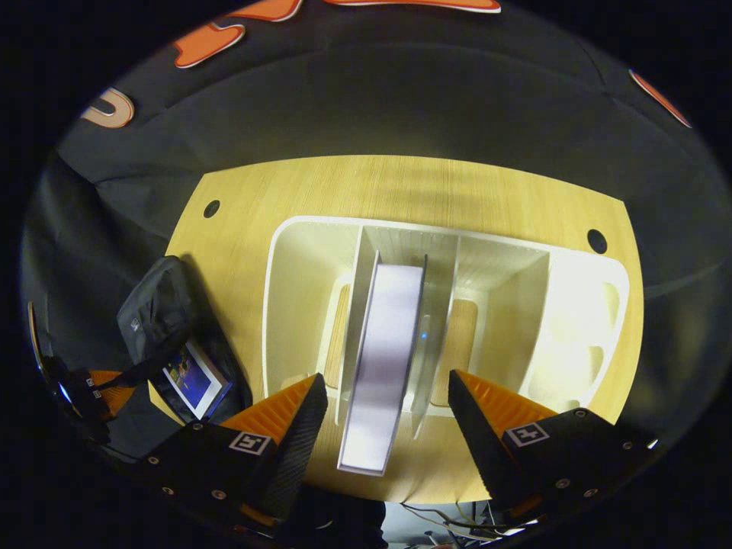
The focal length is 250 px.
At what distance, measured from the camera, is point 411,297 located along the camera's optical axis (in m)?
0.128

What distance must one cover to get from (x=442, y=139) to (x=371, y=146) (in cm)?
13.1

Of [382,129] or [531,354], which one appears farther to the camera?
[382,129]

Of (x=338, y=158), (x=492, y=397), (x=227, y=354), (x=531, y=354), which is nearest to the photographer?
(x=492, y=397)

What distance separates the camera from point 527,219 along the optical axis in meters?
0.333

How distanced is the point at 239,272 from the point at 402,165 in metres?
0.384

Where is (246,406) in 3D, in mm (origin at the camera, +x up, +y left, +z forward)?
(-269, 222, 347)

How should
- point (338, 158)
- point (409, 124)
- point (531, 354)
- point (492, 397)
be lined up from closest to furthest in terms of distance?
point (492, 397) < point (531, 354) < point (409, 124) < point (338, 158)

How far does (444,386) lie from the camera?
29.8cm

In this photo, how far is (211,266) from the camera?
458 mm

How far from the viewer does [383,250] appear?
9.27 inches

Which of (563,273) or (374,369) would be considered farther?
(563,273)

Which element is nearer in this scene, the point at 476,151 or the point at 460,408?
the point at 460,408

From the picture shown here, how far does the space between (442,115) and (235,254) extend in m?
0.464

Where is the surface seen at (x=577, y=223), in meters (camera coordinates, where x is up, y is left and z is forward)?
(0.110, -0.377, 0.306)

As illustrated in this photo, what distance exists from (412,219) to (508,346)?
260 millimetres

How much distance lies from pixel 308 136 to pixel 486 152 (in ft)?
1.026

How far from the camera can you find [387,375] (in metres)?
0.121

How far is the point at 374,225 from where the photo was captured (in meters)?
0.188

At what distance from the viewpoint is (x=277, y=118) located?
30.9cm

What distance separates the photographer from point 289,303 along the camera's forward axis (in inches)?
10.40

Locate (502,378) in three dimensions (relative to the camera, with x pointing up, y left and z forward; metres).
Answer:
(-0.116, -0.134, 0.193)

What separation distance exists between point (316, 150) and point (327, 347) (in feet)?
1.360
